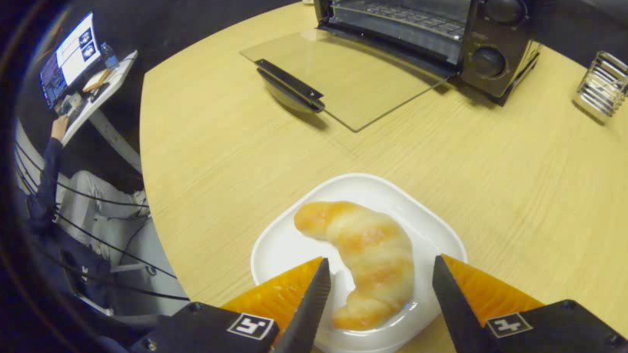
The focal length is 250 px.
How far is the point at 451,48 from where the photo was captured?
235 mm

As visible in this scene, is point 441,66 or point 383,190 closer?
point 383,190

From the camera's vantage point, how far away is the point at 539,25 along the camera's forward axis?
0.12m

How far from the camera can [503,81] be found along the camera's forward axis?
0.20 m

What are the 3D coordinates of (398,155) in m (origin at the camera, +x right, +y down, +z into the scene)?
(0.079, -0.022, 0.222)

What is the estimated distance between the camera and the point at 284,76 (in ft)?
0.89

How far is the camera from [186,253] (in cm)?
21.4

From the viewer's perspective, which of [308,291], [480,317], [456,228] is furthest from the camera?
[456,228]

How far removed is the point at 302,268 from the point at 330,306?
0.148ft

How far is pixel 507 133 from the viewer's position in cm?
20.5

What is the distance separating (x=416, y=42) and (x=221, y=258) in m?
0.37

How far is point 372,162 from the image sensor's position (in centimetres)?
22.4

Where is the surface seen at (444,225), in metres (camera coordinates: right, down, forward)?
(0.100, 0.045, 0.169)

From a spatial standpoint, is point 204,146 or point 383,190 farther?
point 204,146

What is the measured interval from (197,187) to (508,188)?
12.60 inches

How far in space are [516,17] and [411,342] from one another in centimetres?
33.2

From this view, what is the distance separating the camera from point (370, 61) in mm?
321

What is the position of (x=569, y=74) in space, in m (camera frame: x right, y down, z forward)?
(0.476, -0.232, 0.235)

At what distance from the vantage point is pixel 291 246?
0.620 feet

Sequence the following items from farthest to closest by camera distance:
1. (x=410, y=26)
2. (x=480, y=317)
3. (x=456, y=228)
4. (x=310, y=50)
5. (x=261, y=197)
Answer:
(x=310, y=50)
(x=410, y=26)
(x=261, y=197)
(x=456, y=228)
(x=480, y=317)

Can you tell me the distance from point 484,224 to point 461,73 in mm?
214

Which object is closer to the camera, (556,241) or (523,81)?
(556,241)

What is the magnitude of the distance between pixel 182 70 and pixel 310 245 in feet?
1.81
